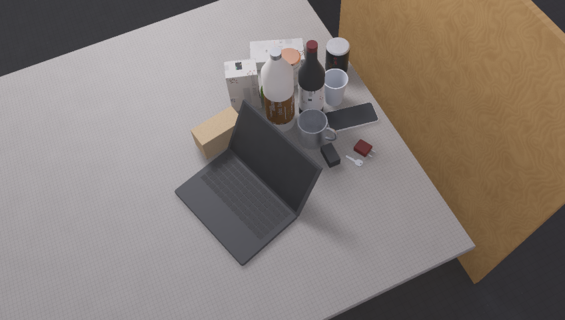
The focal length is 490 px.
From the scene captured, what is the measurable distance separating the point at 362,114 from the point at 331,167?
0.683 ft

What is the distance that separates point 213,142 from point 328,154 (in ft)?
1.100

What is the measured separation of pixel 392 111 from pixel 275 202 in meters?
0.876

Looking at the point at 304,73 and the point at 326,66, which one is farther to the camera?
the point at 326,66

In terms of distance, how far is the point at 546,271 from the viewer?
197.7 cm

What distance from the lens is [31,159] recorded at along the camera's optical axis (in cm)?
150.3

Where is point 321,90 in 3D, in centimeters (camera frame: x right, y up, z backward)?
(11.1, 19.9, -141.3)

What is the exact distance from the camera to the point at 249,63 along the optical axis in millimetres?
1439

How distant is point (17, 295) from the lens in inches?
51.14

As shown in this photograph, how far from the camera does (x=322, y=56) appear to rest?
165.4 centimetres

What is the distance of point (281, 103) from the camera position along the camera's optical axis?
54.49 inches

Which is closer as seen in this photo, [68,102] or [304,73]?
[304,73]

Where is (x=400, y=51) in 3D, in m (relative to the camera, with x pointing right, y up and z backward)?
(0.427, 0.391, -1.785)

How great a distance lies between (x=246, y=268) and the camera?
4.296 ft

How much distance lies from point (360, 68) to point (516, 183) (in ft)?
3.112

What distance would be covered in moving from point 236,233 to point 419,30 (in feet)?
2.899

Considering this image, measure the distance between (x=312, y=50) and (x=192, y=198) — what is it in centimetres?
53.0

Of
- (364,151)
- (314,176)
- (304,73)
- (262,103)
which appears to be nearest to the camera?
(314,176)

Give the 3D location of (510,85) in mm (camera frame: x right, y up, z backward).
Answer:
(598, 195, -1301)

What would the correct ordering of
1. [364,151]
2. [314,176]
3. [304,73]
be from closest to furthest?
1. [314,176]
2. [304,73]
3. [364,151]

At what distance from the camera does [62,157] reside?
1.502 m

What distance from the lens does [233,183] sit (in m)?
1.420

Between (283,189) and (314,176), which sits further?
(283,189)
